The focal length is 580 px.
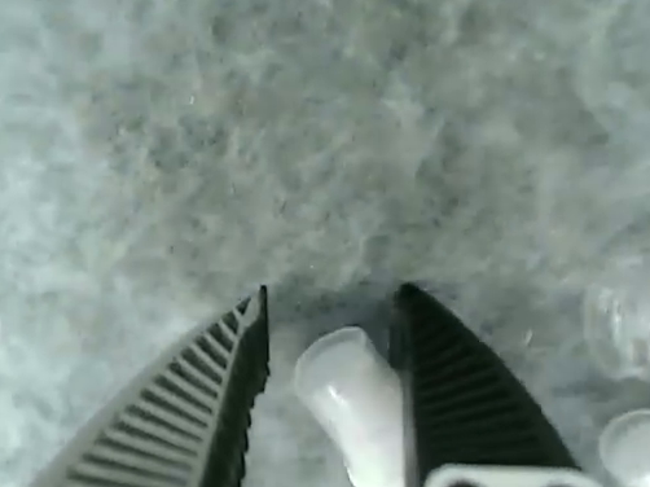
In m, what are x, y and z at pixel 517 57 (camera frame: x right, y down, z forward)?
(0.036, -0.035, 0.109)

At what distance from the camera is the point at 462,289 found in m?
0.124

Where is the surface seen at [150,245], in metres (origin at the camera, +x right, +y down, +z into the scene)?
(-0.036, 0.000, 0.122)

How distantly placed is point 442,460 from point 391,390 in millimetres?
36

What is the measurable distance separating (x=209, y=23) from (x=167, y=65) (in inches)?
0.43

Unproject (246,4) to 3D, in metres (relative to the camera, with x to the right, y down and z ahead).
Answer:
(-0.014, -0.043, 0.107)

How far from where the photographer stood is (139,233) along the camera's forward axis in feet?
0.396

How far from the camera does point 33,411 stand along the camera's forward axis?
13.5cm

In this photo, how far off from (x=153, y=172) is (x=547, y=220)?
0.080 metres

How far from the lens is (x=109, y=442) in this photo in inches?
3.45

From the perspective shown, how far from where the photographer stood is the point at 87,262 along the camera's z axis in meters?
0.123

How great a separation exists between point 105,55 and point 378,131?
5.3 centimetres

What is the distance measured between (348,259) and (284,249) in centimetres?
1.4

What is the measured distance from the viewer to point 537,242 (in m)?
0.120

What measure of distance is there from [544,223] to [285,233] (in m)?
0.053

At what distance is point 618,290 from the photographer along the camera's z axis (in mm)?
123

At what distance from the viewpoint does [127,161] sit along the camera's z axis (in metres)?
0.116

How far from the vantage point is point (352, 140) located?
114mm
